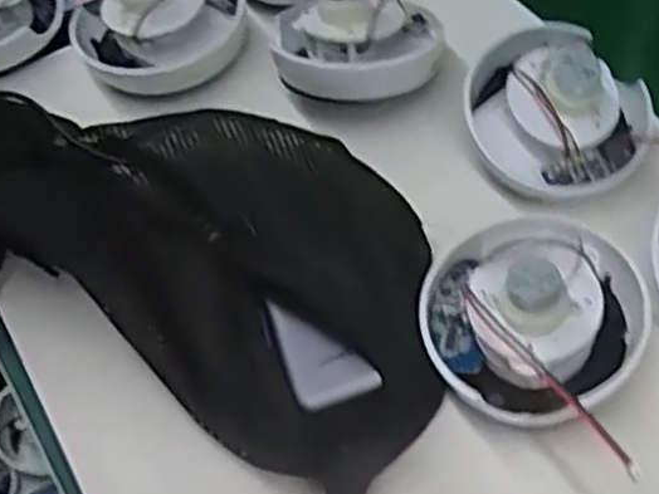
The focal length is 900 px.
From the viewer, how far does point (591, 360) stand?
0.424 m

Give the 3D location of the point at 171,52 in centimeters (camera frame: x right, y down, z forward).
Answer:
(-9.5, -12.1, 57.0)

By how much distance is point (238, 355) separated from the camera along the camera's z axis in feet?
1.422

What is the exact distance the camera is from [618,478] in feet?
1.308

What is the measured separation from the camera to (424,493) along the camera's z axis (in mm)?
412

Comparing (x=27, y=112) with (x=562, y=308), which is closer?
(x=562, y=308)

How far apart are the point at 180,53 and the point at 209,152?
9.9 centimetres

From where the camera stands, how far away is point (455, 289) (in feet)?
1.438

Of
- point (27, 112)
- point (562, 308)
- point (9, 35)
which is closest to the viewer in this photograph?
point (562, 308)

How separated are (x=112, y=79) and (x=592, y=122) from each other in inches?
11.17

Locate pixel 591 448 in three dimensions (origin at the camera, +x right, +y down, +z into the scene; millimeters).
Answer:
(121, 93, 405)

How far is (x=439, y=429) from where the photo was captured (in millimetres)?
426

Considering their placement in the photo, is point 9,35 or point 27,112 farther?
point 9,35

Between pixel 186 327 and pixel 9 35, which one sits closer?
pixel 186 327

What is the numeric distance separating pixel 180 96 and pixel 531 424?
0.993ft

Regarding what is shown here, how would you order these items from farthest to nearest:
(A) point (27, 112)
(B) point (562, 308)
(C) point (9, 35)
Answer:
(C) point (9, 35) → (A) point (27, 112) → (B) point (562, 308)

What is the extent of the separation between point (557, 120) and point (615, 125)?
34mm

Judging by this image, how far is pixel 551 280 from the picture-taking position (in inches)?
15.07

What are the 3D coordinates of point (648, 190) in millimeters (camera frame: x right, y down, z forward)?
(165, -29, 446)

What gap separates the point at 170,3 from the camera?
552mm

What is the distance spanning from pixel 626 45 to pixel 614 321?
2.071ft

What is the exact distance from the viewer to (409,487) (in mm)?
413

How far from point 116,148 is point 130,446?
0.517 ft
